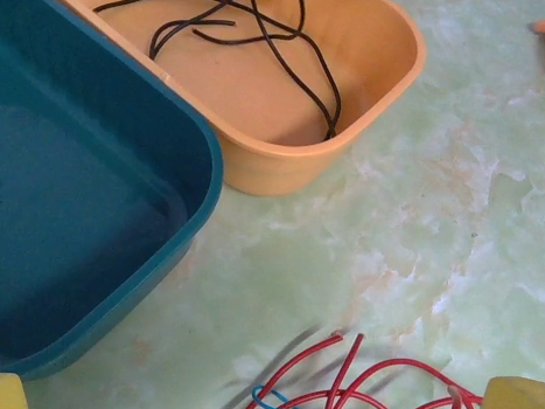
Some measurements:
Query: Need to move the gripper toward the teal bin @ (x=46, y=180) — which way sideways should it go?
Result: left
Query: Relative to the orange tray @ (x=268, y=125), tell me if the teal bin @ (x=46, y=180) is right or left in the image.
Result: left
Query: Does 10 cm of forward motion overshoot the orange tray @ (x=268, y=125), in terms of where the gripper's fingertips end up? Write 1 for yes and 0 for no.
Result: 0
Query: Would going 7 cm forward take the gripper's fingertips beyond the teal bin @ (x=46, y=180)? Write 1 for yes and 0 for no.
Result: 0
